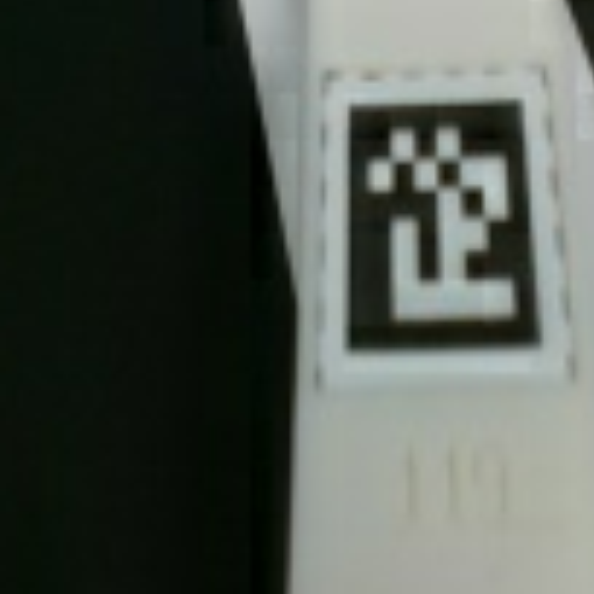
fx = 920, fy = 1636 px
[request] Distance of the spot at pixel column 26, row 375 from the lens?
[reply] around 14 centimetres
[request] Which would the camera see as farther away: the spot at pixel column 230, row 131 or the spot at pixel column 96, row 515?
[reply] the spot at pixel column 230, row 131
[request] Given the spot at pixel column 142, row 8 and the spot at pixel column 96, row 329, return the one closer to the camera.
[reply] the spot at pixel column 96, row 329
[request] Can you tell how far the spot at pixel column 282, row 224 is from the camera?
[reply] around 14 centimetres
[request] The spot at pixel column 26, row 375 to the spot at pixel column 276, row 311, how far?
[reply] around 4 centimetres
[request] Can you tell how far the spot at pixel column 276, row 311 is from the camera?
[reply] around 14 centimetres
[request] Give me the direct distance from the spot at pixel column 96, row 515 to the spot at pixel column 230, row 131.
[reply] around 4 centimetres
